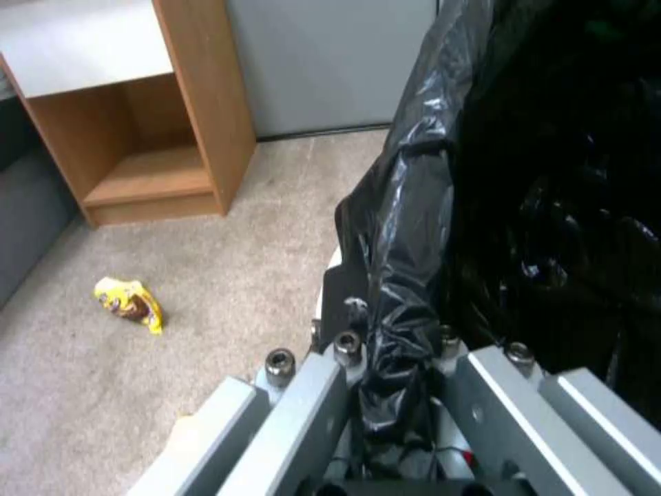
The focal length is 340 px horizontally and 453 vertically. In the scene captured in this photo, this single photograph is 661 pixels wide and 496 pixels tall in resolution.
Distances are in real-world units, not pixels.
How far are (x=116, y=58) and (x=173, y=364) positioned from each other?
507 mm

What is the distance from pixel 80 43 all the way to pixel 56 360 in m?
0.483

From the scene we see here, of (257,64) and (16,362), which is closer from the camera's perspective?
(16,362)

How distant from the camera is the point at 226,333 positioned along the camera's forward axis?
0.569 m

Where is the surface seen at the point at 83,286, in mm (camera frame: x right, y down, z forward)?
(-537, 49, 720)

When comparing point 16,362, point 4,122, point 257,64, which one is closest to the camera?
point 16,362

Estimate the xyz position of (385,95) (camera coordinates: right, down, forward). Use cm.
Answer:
(15.7, -33.6, 92.3)

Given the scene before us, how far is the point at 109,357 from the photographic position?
22.80 inches

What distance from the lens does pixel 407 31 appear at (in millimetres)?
842

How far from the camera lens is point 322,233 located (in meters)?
0.694

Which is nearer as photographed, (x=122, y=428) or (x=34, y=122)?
(x=122, y=428)

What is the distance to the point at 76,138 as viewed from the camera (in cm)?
81.0

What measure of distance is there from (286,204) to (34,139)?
2.029 ft

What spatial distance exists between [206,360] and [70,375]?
0.823 ft

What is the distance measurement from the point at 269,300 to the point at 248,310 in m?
0.038

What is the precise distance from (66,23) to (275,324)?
63.6 centimetres

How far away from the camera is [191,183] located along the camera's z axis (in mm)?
800

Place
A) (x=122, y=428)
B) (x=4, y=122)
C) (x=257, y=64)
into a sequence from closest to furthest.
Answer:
(x=122, y=428) < (x=4, y=122) < (x=257, y=64)

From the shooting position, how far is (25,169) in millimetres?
759

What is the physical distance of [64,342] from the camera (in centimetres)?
62.4

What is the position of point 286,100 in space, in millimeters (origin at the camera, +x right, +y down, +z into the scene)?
(-124, -345, 978)

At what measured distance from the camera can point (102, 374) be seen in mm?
557

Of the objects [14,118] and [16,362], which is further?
[14,118]
